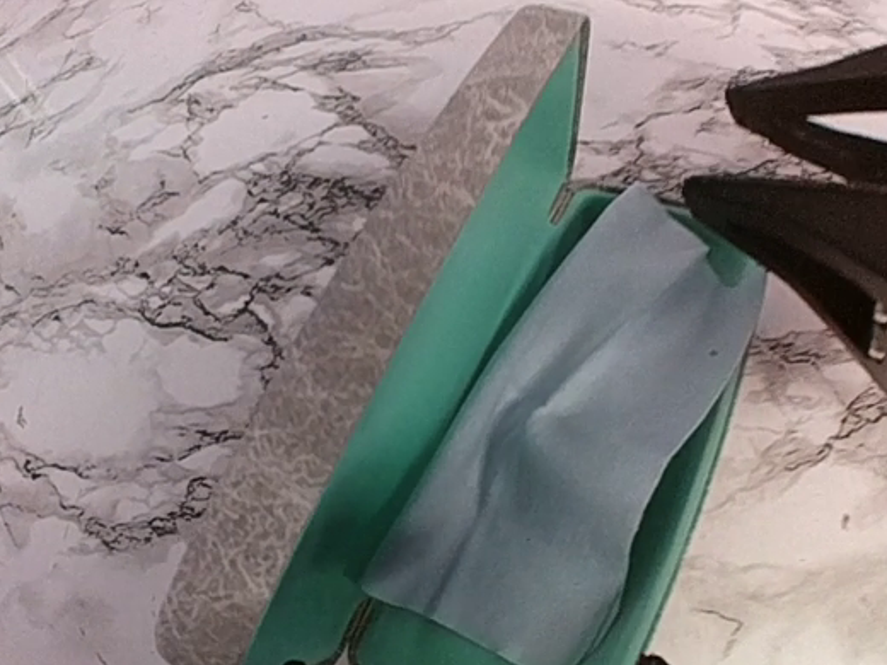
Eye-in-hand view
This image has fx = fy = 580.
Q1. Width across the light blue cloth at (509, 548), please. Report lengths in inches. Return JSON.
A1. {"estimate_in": 2.1}

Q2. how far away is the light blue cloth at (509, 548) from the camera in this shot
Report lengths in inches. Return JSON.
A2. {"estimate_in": 5.7}

